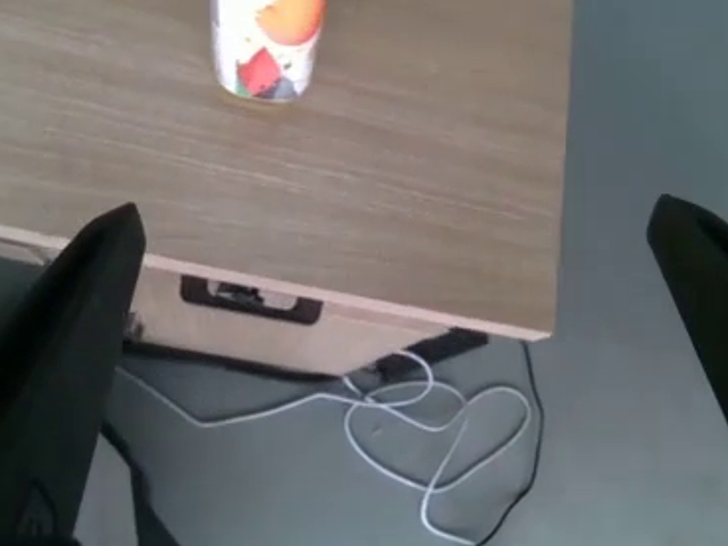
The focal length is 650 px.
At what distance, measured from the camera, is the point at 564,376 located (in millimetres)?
1253

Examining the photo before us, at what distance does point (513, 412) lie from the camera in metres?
1.214

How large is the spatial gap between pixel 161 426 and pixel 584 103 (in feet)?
3.595

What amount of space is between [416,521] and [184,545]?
0.395 metres

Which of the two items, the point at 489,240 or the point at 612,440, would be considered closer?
the point at 489,240

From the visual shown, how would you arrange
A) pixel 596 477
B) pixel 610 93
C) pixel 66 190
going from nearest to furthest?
pixel 66 190 → pixel 596 477 → pixel 610 93

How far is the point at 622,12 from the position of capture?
1.518 m

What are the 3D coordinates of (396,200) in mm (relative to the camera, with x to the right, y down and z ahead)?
(22, -49, 434)

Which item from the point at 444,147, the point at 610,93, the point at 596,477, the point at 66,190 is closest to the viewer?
the point at 66,190

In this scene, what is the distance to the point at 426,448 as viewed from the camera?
1167mm

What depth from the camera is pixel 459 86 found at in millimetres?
468

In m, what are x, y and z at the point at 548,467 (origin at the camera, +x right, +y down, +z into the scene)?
(0.340, 0.358, 1.208)

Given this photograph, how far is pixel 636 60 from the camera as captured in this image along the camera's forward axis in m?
1.494

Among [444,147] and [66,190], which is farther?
[444,147]

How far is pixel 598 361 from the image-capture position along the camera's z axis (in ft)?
4.188

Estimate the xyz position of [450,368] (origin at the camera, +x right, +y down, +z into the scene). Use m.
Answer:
(0.158, 0.176, 1.207)

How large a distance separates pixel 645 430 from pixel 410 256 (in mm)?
1033

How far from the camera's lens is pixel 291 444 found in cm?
112.4

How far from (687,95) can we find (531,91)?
1231 mm

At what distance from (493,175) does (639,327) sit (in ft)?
3.255

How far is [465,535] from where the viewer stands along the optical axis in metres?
1.152

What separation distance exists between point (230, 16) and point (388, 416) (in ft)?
3.043

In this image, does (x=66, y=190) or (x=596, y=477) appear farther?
(x=596, y=477)
